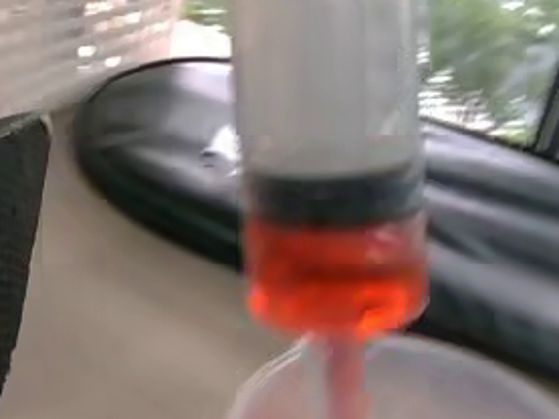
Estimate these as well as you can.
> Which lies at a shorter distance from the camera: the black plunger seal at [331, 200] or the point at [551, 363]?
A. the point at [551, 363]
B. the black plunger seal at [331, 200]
B.
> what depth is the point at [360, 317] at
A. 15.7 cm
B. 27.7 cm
A.
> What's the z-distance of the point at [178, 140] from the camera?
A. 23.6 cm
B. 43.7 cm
B.
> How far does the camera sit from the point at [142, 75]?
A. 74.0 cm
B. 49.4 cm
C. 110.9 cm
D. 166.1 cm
B.
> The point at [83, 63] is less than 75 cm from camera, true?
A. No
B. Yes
B.
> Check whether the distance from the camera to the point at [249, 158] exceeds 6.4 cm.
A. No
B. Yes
B.
